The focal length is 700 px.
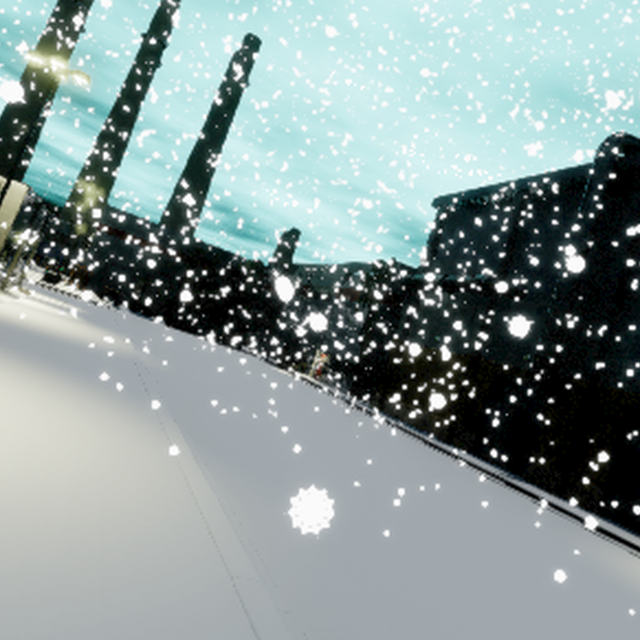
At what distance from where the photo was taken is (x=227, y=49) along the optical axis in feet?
44.1

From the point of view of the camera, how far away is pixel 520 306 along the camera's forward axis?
1470 inches

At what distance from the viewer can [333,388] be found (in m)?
58.0

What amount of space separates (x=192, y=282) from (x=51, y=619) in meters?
72.6

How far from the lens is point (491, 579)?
1219 cm

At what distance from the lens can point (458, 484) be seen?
79.0ft

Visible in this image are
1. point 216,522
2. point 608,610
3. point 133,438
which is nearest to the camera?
point 216,522

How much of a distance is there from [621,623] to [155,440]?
855 cm

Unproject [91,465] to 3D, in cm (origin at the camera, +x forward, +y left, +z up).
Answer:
(961, 293, -182)

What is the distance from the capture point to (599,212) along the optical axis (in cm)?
3126

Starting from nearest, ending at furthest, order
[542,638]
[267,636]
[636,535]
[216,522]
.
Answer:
1. [267,636]
2. [216,522]
3. [542,638]
4. [636,535]

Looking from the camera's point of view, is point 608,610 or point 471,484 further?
point 471,484

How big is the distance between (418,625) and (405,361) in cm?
3977

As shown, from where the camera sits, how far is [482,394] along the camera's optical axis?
38.0m

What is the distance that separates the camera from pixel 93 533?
717cm

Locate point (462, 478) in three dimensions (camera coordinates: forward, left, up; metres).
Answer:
(26.66, -5.43, -5.75)

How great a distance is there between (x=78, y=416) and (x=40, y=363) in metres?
5.05

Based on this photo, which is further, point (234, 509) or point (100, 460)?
point (234, 509)

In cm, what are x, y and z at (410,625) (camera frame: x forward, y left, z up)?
(852, -109, -349)

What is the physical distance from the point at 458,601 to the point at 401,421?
35086 mm

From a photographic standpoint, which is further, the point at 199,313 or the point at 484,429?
the point at 199,313

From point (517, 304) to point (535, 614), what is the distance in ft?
92.7

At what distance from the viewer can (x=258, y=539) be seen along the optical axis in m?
9.85
